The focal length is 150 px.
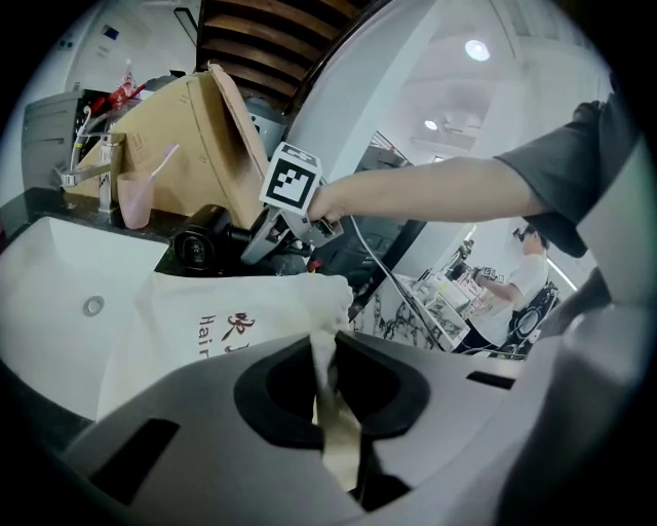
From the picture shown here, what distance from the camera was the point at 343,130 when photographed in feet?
1.777

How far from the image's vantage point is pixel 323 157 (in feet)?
2.128

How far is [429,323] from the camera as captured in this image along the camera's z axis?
56.5 centimetres

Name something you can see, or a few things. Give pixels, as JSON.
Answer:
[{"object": "cloth bag", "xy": [222, 318]}]

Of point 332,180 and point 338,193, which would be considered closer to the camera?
point 338,193

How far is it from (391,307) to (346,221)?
1.733 feet

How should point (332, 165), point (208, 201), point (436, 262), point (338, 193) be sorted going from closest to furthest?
point (338, 193) → point (208, 201) → point (332, 165) → point (436, 262)

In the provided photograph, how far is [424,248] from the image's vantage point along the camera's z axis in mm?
1014

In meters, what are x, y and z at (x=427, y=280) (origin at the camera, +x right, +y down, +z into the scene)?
(0.615, 0.136, 0.836)

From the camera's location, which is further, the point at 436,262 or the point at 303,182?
the point at 436,262

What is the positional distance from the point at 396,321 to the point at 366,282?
57.5 cm

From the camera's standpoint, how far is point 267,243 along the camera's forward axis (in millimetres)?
226

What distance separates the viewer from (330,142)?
2.044 ft

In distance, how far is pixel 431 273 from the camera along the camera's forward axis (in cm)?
80.9

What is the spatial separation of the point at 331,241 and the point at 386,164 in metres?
0.519

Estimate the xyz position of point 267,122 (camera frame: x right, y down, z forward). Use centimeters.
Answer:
(-42.2, -98.2, 86.6)

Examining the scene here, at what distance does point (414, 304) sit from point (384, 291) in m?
0.183

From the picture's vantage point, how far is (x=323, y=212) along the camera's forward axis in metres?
0.232
